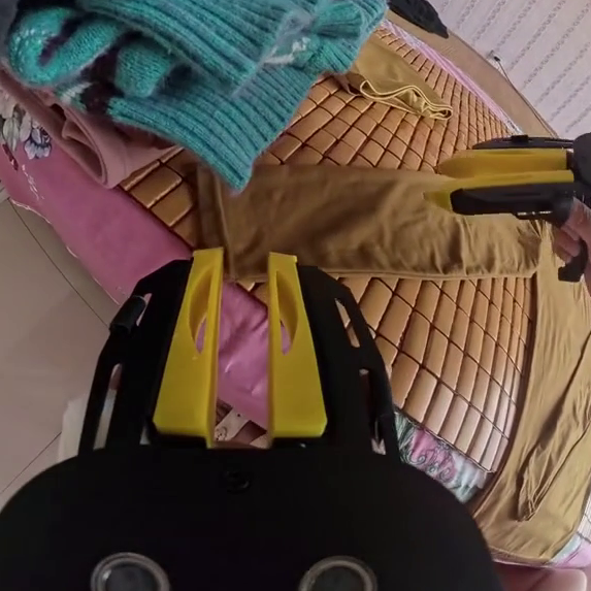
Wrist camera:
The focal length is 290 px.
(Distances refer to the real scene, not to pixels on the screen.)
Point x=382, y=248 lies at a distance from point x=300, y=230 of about 8 cm.
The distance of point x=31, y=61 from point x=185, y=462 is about 16 cm.
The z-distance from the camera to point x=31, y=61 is 6 cm.
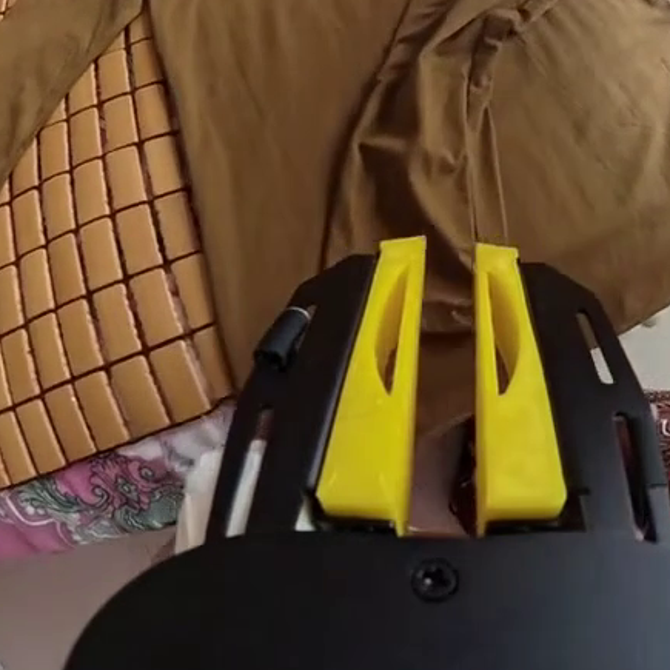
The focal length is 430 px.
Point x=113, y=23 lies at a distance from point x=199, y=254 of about 22 cm.
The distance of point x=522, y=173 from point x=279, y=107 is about 18 cm.
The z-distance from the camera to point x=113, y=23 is 28 cm.
